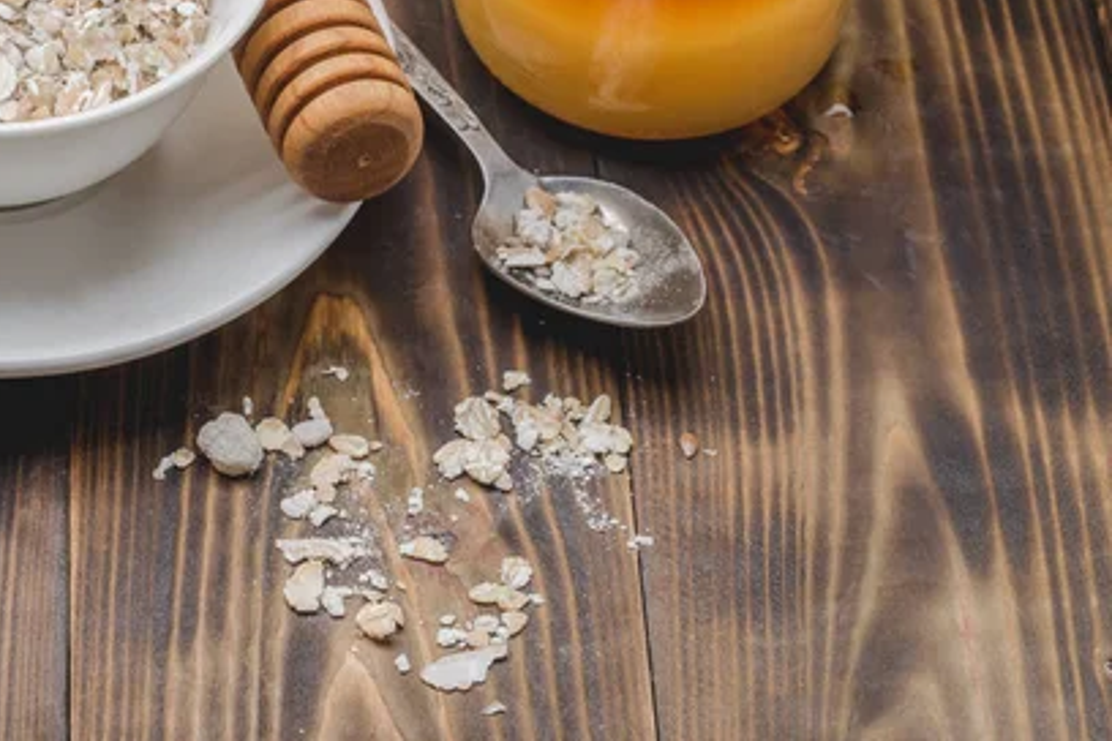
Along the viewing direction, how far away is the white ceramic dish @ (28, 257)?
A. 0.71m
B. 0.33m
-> A
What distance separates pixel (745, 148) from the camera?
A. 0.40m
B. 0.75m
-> B
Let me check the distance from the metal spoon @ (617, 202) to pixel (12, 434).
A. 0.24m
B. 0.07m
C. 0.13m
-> C
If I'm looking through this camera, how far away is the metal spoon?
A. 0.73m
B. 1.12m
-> A
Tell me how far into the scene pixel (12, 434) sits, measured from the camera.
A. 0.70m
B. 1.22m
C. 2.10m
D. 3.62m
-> A
